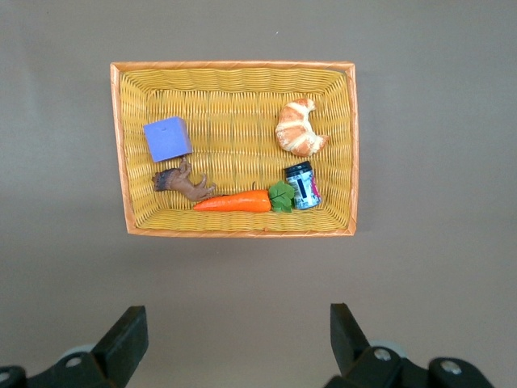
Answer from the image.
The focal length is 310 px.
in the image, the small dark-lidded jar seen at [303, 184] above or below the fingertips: Above.
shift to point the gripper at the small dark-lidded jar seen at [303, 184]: Right by 0.087 meters / up by 0.034 meters.
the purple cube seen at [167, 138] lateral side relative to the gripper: Left.
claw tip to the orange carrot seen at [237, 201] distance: 0.395 meters.
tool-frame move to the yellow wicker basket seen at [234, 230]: Left by 0.030 meters / down by 0.043 meters / forward by 0.366 meters.
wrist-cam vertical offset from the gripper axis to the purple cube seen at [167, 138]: Up by 0.111 meters.
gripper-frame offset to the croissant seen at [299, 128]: Right by 0.079 meters / up by 0.129 meters / forward by 0.375 meters.
